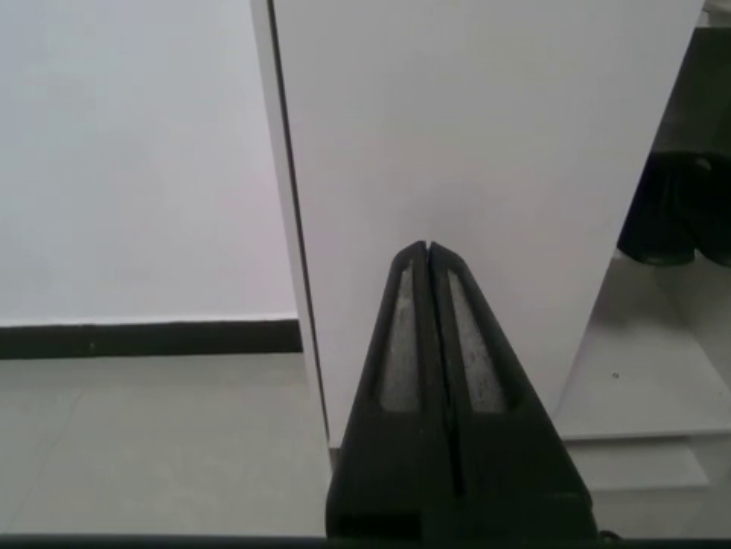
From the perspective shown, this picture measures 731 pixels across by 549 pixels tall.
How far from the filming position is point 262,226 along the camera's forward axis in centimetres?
60.0

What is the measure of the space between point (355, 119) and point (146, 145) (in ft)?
1.168

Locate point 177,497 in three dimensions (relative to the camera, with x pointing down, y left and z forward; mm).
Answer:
(255, 214, 572)

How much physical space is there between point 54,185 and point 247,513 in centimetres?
42.4

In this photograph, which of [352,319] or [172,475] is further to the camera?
[172,475]

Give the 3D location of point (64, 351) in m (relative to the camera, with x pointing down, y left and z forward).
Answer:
(0.108, 0.419, 0.710)

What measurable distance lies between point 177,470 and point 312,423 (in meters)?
0.167

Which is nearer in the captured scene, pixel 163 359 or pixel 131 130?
pixel 131 130

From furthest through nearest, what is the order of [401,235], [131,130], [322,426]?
[131,130] → [322,426] → [401,235]

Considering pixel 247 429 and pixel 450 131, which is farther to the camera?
pixel 247 429

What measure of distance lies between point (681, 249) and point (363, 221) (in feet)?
0.882

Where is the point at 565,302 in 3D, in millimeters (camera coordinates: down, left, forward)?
(21, -150, 364)

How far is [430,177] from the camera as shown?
29.3cm

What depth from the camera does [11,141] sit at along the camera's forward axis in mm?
537

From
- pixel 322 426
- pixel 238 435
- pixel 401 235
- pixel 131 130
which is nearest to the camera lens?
pixel 401 235

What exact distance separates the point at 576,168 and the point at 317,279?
0.177 metres

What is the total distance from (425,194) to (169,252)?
426 mm

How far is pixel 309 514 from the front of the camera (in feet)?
1.805

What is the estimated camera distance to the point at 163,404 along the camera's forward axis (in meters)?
0.663

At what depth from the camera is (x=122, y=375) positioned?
0.699m

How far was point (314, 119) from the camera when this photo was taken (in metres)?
0.267

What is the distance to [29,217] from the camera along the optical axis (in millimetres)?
592

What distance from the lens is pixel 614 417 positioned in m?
0.498
